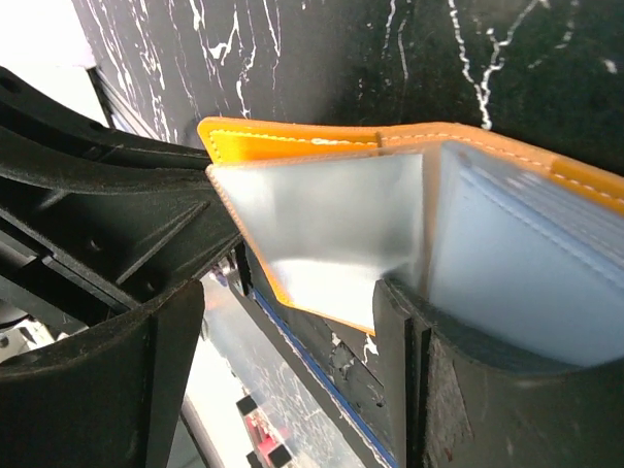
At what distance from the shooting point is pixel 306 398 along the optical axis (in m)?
0.358

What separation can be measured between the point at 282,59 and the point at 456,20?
0.079 metres

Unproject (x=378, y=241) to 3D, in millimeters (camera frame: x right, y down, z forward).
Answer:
(20, 2, 124)

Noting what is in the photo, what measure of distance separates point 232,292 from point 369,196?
0.330 m

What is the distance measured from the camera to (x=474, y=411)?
65 millimetres

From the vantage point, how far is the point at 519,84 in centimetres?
8.4

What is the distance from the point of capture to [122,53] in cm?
36.3

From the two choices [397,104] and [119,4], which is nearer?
[397,104]

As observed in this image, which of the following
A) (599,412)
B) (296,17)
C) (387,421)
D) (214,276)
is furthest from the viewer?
(214,276)

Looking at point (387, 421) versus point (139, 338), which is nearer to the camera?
point (139, 338)

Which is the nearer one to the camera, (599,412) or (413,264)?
(599,412)

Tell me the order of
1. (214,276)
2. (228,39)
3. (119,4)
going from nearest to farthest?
(228,39)
(119,4)
(214,276)

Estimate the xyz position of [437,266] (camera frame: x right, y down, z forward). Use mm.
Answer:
(34, 9, 109)

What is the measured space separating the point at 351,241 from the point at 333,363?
157mm

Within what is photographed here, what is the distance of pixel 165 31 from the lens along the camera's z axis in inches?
9.68

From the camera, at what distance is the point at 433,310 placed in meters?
0.106

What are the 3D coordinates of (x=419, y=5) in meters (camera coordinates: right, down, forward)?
(0.025, -0.053, 0.095)

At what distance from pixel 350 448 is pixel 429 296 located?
0.248 m

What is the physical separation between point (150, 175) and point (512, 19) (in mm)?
126

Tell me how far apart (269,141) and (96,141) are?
0.084m

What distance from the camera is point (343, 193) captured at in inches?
4.53

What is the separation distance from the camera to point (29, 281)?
0.479ft

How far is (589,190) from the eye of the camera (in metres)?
0.078
